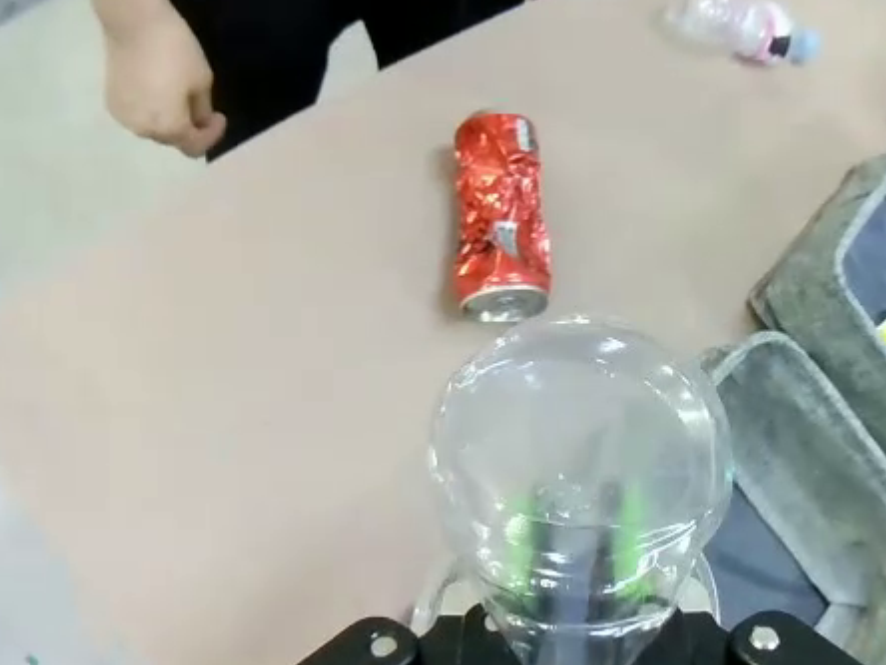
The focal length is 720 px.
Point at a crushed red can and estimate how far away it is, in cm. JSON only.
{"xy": [505, 246], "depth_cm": 39.8}
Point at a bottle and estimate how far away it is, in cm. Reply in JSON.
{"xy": [753, 28], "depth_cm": 57.6}
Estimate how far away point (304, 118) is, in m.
0.43
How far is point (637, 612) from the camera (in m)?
0.10
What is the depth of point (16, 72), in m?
1.26
